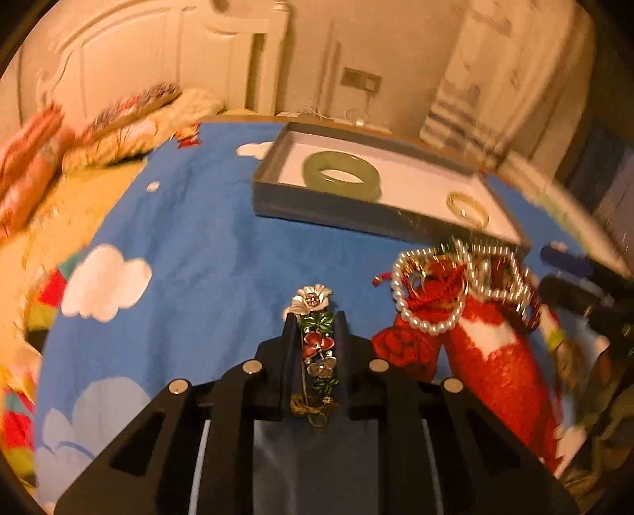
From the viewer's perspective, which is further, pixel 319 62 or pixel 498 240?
pixel 319 62

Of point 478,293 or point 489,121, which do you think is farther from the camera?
point 489,121

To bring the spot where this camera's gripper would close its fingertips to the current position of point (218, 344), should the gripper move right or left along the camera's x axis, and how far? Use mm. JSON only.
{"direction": "left", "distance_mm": 53}

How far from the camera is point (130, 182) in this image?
1.538 feet

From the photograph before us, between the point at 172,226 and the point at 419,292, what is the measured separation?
0.191m

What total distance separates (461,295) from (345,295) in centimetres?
9.1

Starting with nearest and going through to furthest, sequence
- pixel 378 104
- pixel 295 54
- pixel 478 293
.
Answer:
1. pixel 478 293
2. pixel 295 54
3. pixel 378 104

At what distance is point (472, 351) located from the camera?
13.8cm

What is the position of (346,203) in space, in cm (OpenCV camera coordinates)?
(2.3, -4.2, 17.5)

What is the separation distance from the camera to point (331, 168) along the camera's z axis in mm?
252

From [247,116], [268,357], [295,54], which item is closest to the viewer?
[268,357]

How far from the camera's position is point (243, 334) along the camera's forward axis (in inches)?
4.99

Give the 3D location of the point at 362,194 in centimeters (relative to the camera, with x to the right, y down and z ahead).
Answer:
(4.2, -6.0, 21.3)

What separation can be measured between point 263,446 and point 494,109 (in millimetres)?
991

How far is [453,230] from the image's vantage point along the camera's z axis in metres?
0.183

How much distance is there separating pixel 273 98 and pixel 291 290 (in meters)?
0.980

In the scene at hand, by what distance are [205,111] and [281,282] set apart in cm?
83.2

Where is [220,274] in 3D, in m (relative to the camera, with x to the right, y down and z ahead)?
(-0.062, 0.009, 0.149)

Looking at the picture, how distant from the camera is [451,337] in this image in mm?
145

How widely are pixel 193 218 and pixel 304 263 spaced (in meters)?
0.097

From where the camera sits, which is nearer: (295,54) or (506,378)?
(506,378)

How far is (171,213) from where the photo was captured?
0.573ft

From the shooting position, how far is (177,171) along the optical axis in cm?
21.5

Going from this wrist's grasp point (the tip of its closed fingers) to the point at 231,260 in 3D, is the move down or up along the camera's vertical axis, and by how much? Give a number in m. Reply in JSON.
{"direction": "up", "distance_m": 0.035}

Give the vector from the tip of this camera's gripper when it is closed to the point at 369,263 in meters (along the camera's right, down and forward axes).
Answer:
(0.040, -0.033, 0.047)

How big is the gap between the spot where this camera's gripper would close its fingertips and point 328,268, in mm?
49

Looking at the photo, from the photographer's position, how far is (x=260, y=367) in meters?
0.076
